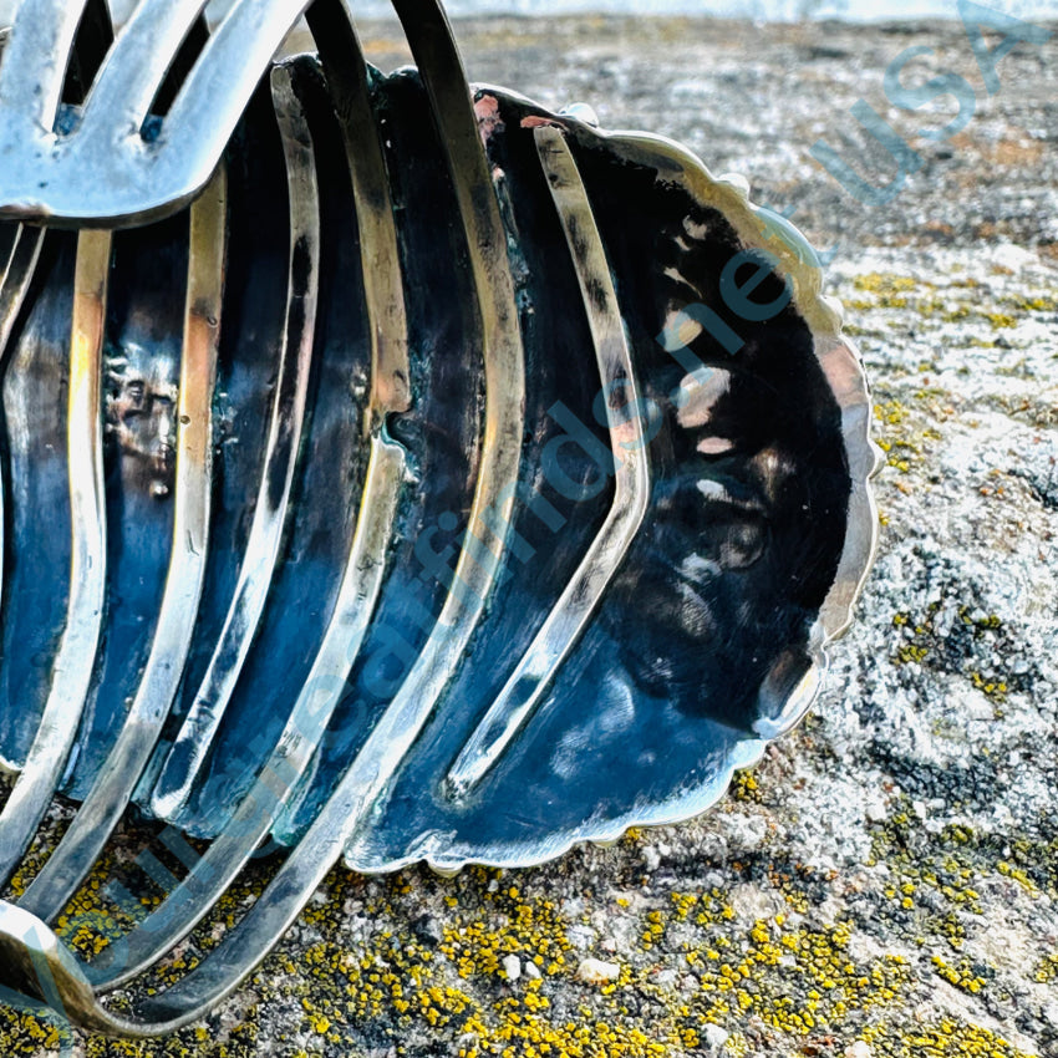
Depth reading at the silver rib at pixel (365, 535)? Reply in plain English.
The photo places the silver rib at pixel (365, 535) at a depth of 11.4 centimeters.
